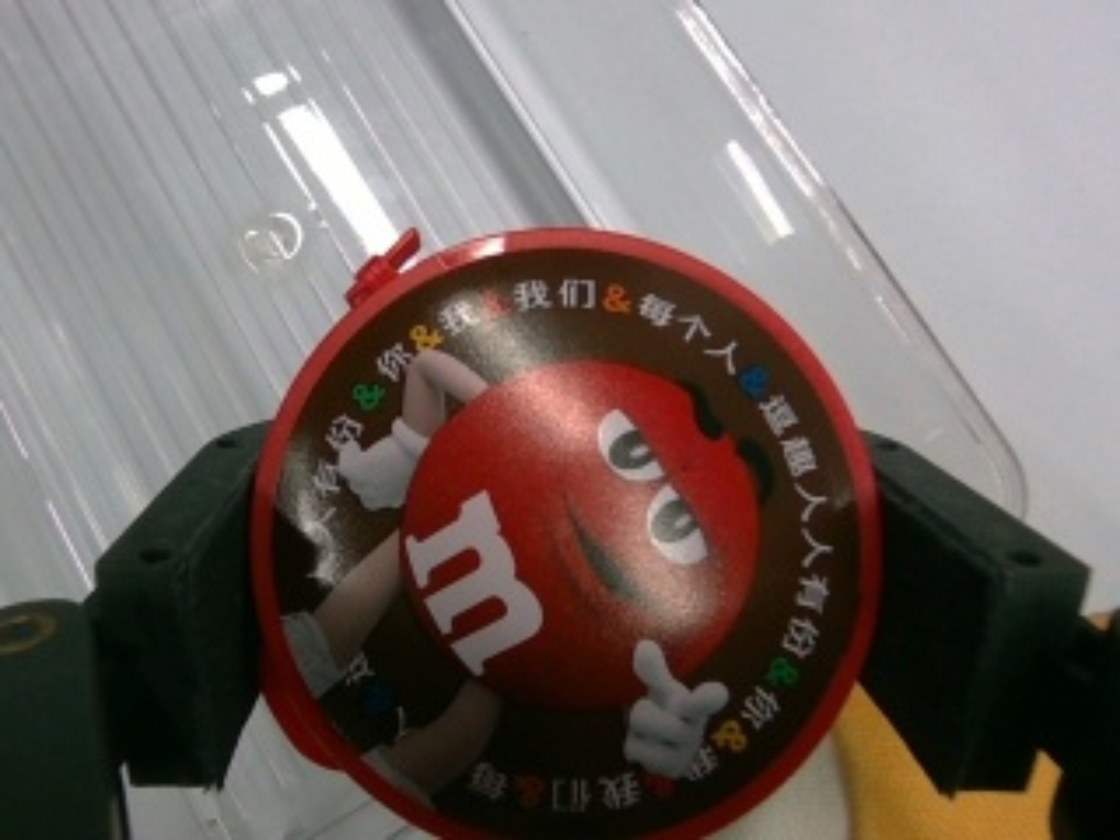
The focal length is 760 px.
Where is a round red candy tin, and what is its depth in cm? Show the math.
Location: (568, 544)
Edges: (253, 533), (876, 533)
Size in pixels = 876 − 253 = 623 px
Real size ≈ 5.7 cm
Depth = focal length × real size / size in pixels = 760 × 5.7 / 623 = 7.0 cm
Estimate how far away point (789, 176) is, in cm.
20.4
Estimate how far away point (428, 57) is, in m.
0.204
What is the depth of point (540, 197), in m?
0.198
